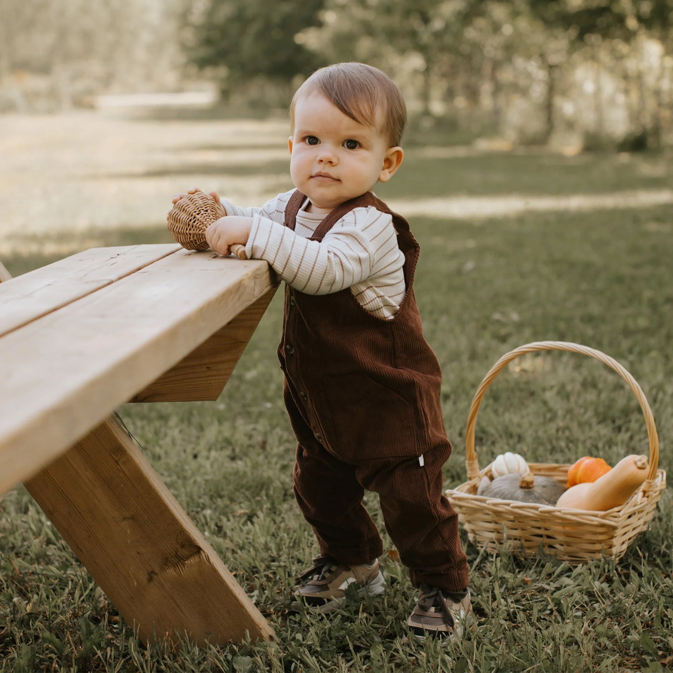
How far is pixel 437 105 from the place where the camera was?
29.2 meters

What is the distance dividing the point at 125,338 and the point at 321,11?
36433 millimetres

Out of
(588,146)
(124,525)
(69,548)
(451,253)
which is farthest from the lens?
(588,146)

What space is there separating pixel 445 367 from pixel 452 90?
22.5 metres

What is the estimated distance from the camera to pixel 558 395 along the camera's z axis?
137 inches

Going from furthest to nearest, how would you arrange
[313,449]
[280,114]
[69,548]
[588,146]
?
[280,114] > [588,146] > [69,548] > [313,449]

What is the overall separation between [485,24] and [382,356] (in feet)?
63.3

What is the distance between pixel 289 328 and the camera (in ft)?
6.17

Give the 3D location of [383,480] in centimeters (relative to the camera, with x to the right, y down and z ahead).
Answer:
(11, 35, 190)

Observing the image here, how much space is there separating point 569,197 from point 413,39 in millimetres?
12326

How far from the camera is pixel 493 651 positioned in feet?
6.15

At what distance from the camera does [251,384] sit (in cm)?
379

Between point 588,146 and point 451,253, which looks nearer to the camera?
point 451,253

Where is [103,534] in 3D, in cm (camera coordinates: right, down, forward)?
(-52, 44, 177)

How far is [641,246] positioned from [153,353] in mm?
5855

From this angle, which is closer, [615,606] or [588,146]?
[615,606]

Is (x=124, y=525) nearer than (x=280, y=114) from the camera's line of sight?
Yes

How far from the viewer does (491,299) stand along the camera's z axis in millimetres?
4977

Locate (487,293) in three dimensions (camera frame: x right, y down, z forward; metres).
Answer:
(0.98, -0.28, 5.11)

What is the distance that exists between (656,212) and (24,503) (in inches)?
267

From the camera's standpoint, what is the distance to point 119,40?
231ft

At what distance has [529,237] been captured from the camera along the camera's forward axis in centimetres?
687

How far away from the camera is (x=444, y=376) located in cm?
365
